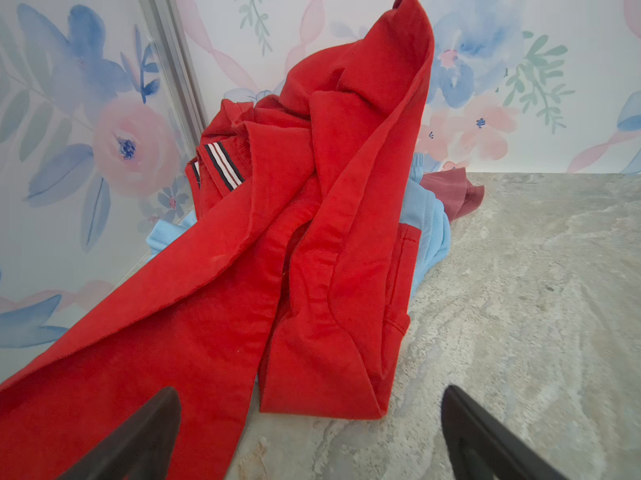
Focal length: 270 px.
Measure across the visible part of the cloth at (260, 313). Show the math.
Physical size ~ 18.1 cm
Edges: (175, 240), (380, 417)
Size in the image = sqrt((380 - 175)**2 + (417 - 240)**2) = 271 px
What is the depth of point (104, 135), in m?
0.320
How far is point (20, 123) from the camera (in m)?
0.242
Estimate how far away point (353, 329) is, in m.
0.184
